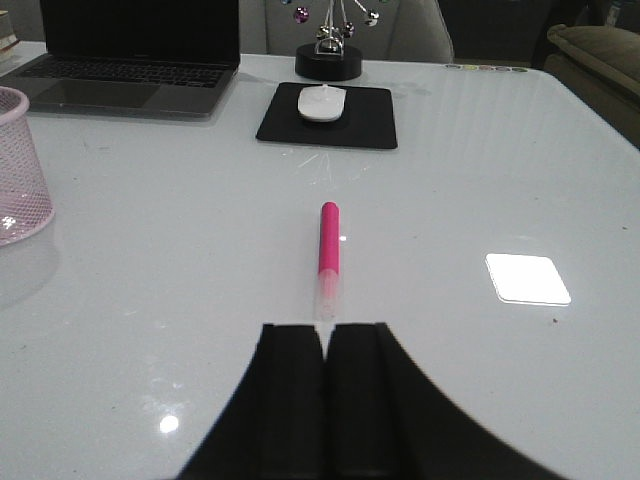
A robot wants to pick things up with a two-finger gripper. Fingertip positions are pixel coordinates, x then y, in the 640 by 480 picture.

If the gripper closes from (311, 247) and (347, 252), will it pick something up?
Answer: Yes

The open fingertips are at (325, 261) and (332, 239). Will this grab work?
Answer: No

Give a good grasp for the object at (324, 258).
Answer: [[306, 246], [352, 248]]

